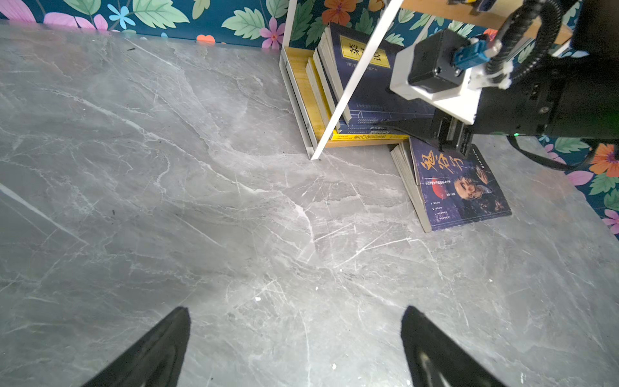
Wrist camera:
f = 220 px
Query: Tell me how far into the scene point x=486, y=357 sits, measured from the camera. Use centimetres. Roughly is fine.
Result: Around 28 centimetres.
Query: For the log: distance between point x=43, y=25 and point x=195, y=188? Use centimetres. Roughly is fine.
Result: Around 34 centimetres.
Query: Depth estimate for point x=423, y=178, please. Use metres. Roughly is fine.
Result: Around 0.35 metres.
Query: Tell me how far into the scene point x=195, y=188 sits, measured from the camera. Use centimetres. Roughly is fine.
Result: Around 27 centimetres.
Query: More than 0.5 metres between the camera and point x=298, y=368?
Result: No.
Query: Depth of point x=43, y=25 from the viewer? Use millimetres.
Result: Around 316 millimetres.
